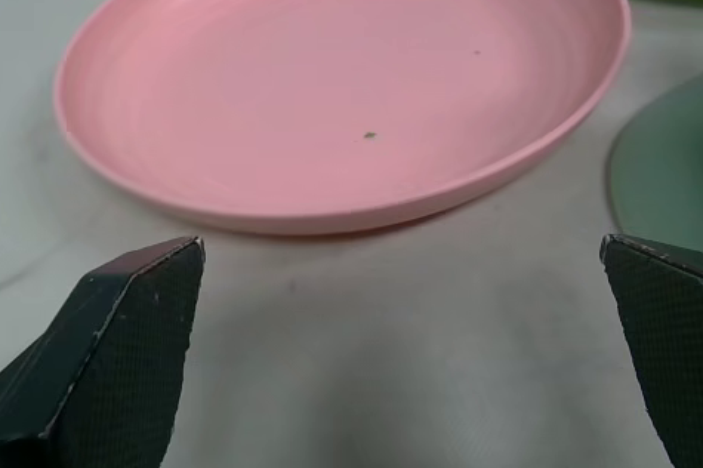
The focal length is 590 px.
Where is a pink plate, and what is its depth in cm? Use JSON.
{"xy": [342, 70], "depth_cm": 22.1}
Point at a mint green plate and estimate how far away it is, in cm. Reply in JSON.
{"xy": [691, 169], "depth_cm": 16.1}
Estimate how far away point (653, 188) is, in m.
0.16
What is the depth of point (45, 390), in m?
0.06
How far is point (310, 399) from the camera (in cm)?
13.5
